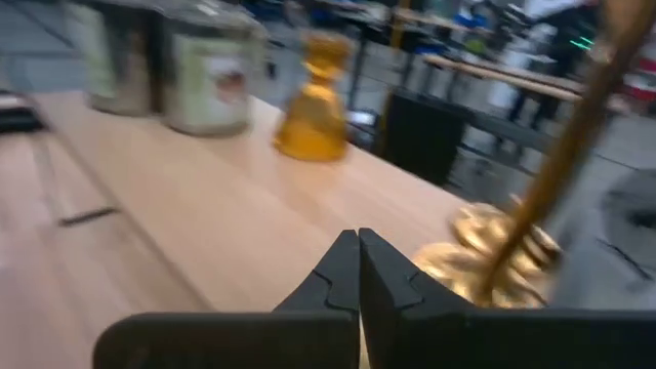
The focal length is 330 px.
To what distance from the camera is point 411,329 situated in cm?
5.6

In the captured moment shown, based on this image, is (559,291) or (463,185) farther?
(463,185)

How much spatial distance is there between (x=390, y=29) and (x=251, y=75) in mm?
2470

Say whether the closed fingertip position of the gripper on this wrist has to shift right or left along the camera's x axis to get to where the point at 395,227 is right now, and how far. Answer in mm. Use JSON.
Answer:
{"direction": "right", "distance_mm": 34}

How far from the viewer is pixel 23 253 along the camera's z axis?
1.056ft

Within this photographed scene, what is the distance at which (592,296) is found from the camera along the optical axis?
5.544 feet

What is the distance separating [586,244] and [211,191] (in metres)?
2.620

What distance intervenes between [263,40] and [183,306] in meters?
0.245

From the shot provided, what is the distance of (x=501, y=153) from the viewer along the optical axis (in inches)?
107.88

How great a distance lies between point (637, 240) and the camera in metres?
1.896

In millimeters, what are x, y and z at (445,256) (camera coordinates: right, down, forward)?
(66, 39, 184)

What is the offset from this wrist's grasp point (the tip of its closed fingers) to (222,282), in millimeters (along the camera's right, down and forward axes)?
(-58, 25, 43)

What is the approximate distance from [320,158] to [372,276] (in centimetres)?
20.1

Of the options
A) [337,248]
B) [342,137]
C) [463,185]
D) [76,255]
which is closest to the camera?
[337,248]

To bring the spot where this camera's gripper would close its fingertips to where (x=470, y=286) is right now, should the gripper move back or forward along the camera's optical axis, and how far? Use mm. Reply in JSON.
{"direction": "forward", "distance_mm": 50}

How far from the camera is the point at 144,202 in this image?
0.624ft

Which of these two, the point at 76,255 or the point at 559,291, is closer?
the point at 559,291

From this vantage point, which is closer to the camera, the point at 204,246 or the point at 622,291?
the point at 204,246

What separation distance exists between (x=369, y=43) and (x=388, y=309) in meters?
3.221

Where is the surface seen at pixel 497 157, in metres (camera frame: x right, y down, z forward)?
(1.419, -0.241, 2.725)

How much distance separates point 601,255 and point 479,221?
2.455m

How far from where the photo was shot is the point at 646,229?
186.5 centimetres

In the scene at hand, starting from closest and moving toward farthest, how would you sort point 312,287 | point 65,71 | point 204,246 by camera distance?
point 312,287 → point 204,246 → point 65,71

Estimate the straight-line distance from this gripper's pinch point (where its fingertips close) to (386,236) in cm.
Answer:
9.8

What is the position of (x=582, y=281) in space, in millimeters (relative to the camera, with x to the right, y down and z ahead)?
(1397, 515, 1784)

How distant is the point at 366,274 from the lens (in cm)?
8.2

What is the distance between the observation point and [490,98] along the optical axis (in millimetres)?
3324
